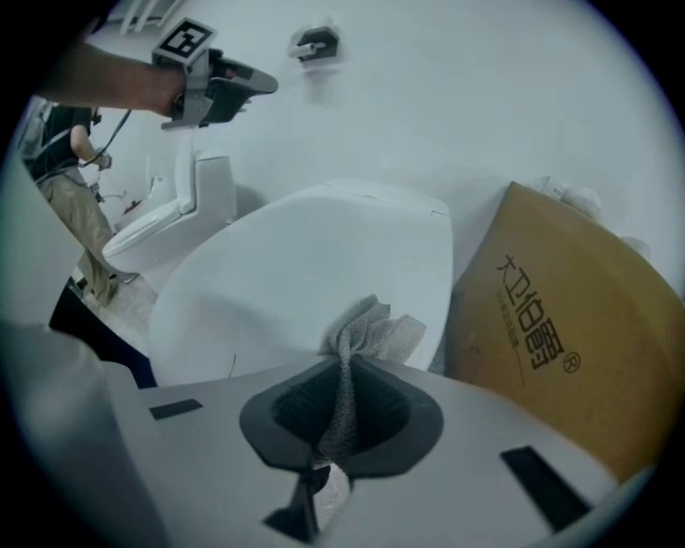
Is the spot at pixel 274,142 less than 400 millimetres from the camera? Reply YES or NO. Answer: NO
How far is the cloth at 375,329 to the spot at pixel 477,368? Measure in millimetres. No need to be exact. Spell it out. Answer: five hundred four millimetres
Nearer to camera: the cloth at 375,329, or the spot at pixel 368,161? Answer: the cloth at 375,329
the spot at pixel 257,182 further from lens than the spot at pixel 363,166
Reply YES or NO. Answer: YES
